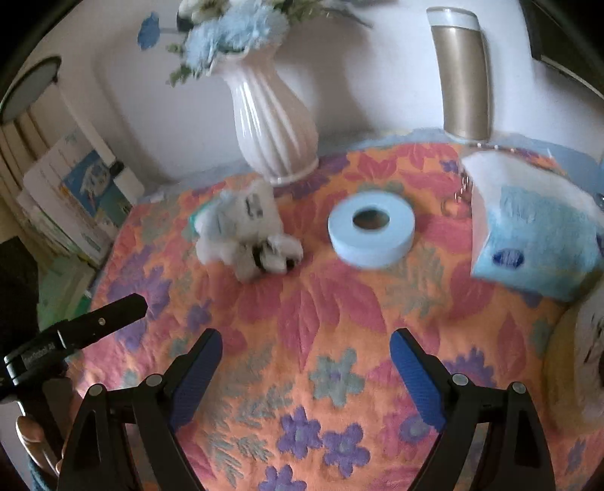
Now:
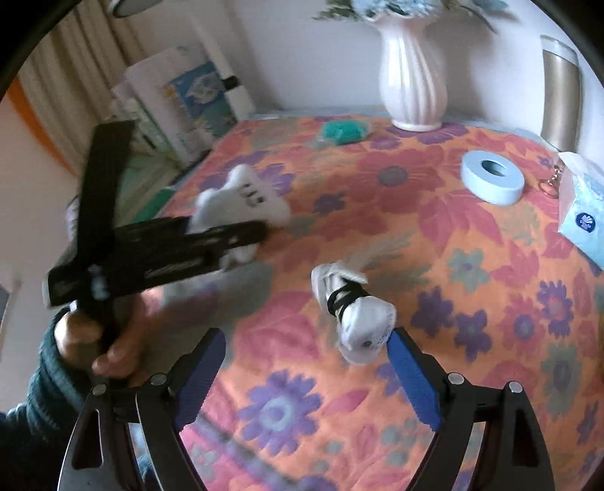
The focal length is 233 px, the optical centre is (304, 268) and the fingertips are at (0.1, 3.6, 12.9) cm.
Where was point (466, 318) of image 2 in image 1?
[337, 436]
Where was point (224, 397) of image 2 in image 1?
out of view
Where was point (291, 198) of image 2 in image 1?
[169, 313]
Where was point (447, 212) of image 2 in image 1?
[312, 304]
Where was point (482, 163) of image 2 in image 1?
[354, 219]
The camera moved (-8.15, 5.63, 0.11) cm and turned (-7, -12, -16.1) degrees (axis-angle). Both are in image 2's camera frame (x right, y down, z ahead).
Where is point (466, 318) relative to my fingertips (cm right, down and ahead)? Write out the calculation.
Same point in image 1: (337, 436)
Lens distortion: too large to triangulate
Depth by eye ≈ 11.2 cm
Right of the camera ≈ 9.6 cm
Down from the camera ≈ 3.0 cm
From the fingertips = (right, down, depth) - fingertips = (9.6, 3.0, 11.2) - (0.1, 3.6, 12.9) = (9.5, -0.6, -1.7) cm
Would closing now pinch that exact spot? no
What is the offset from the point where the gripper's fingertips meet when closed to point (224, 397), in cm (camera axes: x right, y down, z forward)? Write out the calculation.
Same point in image 1: out of view, so can't triangulate
Depth by eye ≈ 13.0 cm
Right of the camera ≈ -5.3 cm
Down from the camera ≈ 8.5 cm
From the fingertips = (right, down, depth) - fingertips = (-5.3, 8.5, 13.0) - (0.1, 3.6, 12.9) = (-5.4, 4.9, 0.1) cm
Would closing now pinch that exact spot? no
